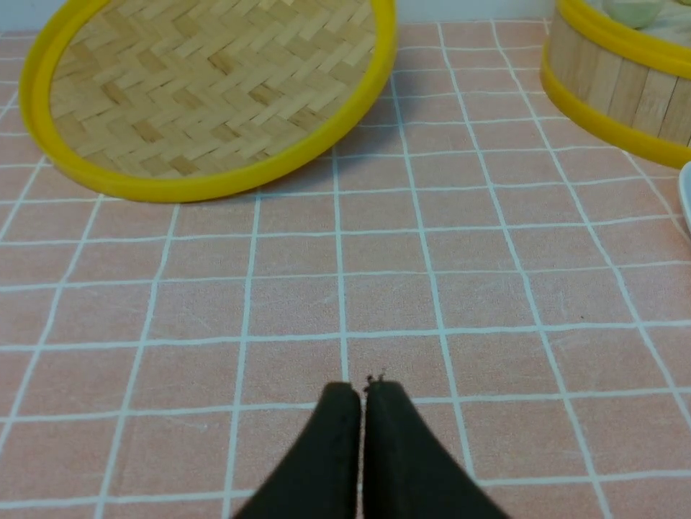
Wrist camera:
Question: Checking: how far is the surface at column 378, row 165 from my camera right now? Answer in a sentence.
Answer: It's about 42.1 centimeters away.

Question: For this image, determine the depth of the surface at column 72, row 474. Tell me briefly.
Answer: About 25.8 centimeters from the camera.

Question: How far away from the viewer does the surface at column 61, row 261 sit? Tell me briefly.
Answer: About 35.3 centimeters.

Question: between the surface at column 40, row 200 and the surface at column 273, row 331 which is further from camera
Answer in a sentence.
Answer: The farther one is the surface at column 40, row 200.

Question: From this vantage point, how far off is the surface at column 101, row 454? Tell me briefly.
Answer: 26.5 centimeters.

